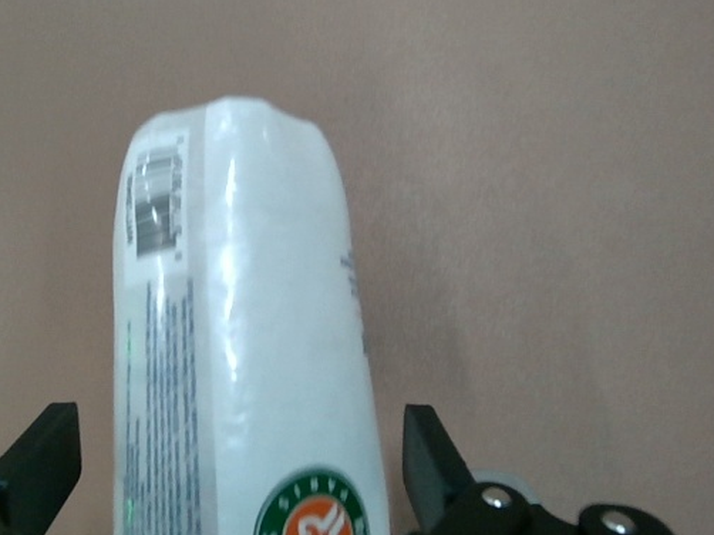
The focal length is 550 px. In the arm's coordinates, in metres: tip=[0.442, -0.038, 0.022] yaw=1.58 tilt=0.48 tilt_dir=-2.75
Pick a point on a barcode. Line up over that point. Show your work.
Barcode: at (160, 168)
Going straight down, the gripper lands at: (241, 436)
Gap right in the picture ≈ -0.009 m
Gap up in the picture ≈ 0.067 m
Picture right, in the arm's axes = (cos(yaw), sin(yaw)) = (cos(1.58), sin(1.58)) = (-0.009, 1.000)
Picture up, in the arm's axes = (-sin(yaw), cos(yaw)) = (-1.000, -0.009)
Move = gap right * picture right + gap up * picture up = -0.009 * (-0.009, 1.000) + 0.067 * (-1.000, -0.009) = (-0.067, -0.010) m
Target = tip + move = (0.442, -0.038) + (-0.067, -0.010) = (0.375, -0.048) m
Distance to move = sqrt((-0.067)^2 + (-0.010)^2) = 0.068 m
Lined up to begin with (within 0.02 m)? 0.068 >= 0.02, so no
